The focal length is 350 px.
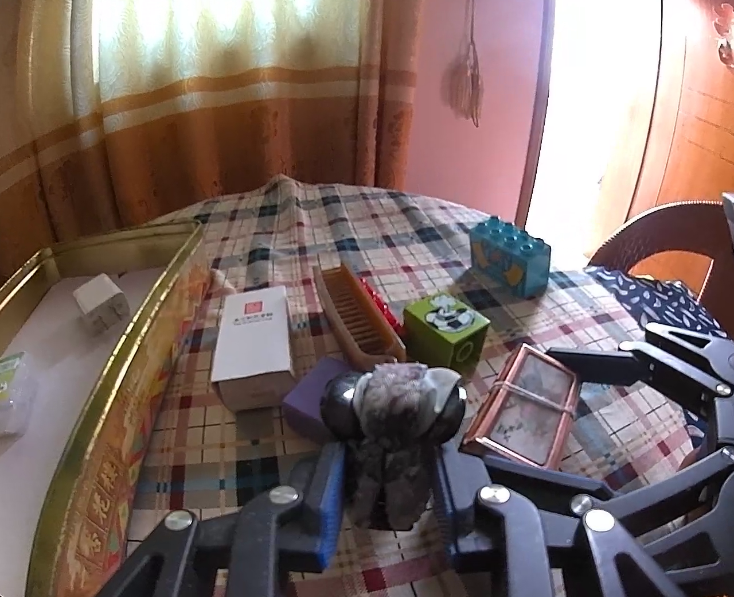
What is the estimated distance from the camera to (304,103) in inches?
24.88

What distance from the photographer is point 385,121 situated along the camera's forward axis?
63.3 centimetres

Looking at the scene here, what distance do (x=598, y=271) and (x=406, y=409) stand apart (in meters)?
0.475

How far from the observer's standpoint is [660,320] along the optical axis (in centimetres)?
33.9

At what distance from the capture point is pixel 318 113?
642 millimetres

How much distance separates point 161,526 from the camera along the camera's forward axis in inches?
2.28

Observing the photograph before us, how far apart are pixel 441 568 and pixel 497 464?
48mm

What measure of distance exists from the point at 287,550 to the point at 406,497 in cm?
4.6

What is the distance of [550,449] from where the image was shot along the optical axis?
12.1 cm

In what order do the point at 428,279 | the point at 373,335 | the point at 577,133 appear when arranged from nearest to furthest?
the point at 373,335, the point at 428,279, the point at 577,133

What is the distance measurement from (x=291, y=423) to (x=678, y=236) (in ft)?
2.350

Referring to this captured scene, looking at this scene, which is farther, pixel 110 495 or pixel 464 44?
pixel 464 44

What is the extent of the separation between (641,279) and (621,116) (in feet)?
4.811

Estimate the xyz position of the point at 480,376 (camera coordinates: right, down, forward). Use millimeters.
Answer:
(65, 44, 189)

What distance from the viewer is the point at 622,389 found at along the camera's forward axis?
16.5 centimetres

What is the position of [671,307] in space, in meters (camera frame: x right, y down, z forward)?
(0.439, -0.002, 0.366)

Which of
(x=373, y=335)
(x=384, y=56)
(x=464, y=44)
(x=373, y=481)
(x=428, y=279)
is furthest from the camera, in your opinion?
(x=464, y=44)

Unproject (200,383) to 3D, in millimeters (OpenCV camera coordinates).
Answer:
(-98, 47, 185)

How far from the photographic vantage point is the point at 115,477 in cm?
10.6

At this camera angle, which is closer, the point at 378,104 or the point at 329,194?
the point at 329,194

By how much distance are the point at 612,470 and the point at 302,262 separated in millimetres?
270

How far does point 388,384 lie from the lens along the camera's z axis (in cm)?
10.5

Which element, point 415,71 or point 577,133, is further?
point 577,133
